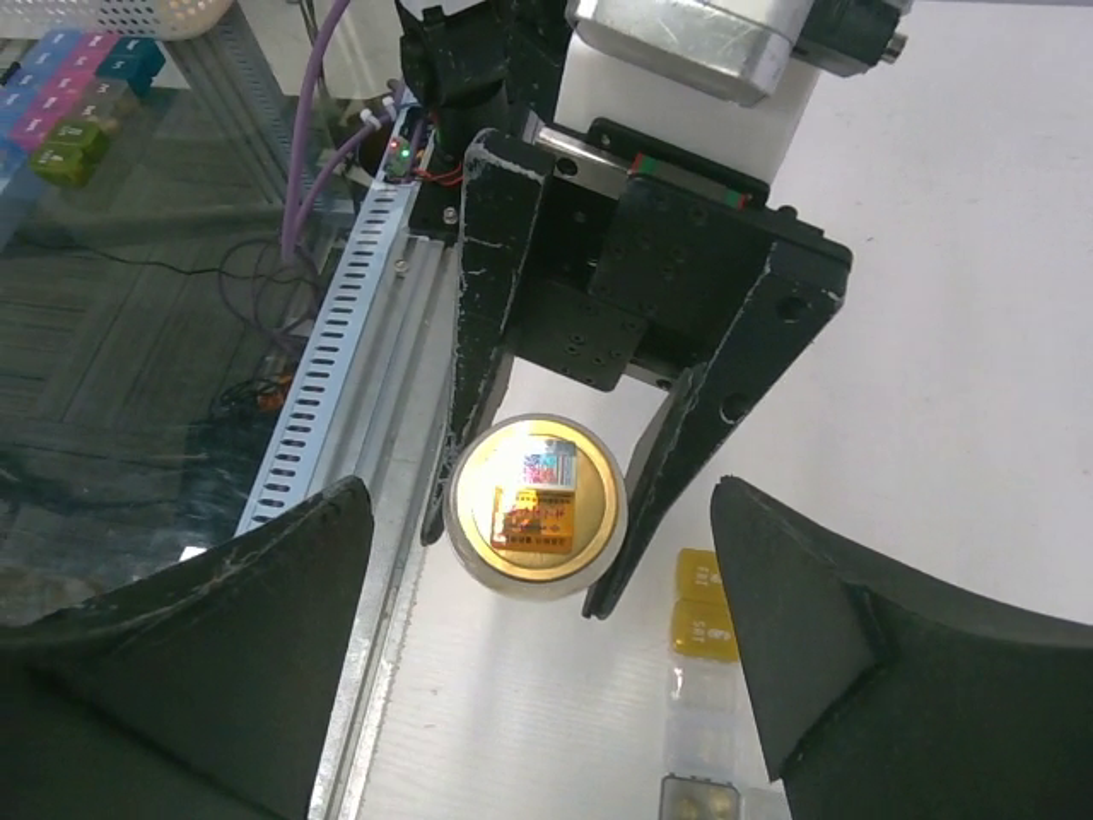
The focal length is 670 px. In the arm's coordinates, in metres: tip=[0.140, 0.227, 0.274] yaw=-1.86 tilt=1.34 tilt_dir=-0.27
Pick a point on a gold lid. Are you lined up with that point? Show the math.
Gold lid: pixel (537, 508)
Where the gripper would land if lowered vertically: (542, 493)
Gap right in the image ≈ -0.001 m
Gap up in the image ≈ -0.003 m
Image right, in the arm's axes = (cos(yaw), sin(yaw)) = (cos(-1.86), sin(-1.86)) = (-0.285, -0.958)
Image up, in the arm's axes = (-sin(yaw), cos(yaw)) = (0.958, -0.285)
Move = gap right × image right + gap up × image up = -0.001 × (-0.285, -0.958) + (-0.003) × (0.958, -0.285) = (-0.003, 0.002) m
Target = tip + move = (0.140, 0.227) + (-0.003, 0.002) = (0.137, 0.229) m
Distance to move = √((-0.003)² + 0.002²) = 0.004 m
Lined up (within 0.02 m)? 0.004 < 0.02, so yes
